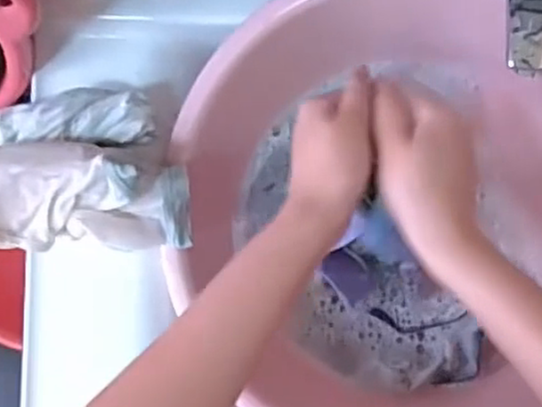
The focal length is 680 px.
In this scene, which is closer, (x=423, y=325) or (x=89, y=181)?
(x=89, y=181)

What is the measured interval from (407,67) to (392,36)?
1.13 inches

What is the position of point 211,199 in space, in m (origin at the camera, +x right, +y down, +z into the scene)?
(-0.045, -0.003, 0.539)

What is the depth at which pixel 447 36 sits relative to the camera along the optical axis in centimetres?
55.3

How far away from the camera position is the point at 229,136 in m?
0.540

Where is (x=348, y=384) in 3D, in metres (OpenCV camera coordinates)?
(0.061, 0.143, 0.526)

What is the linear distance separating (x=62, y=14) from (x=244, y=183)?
183 mm

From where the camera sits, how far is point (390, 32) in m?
0.551

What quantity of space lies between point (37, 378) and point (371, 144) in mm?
301

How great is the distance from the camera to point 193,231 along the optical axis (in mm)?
516

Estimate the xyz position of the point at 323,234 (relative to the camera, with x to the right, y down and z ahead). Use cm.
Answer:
(3.0, 1.8, 38.2)

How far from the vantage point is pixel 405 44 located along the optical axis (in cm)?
55.7

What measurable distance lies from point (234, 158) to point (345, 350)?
17.9 cm

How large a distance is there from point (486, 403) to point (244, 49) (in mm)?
313

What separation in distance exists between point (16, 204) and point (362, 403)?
28.2 cm

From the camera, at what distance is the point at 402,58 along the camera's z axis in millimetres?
561

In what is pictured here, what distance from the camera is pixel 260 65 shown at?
0.526m

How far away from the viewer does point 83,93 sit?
0.505m

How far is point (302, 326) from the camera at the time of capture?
551mm

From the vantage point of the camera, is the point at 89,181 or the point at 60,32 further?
the point at 60,32

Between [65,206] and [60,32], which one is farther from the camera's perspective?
[60,32]
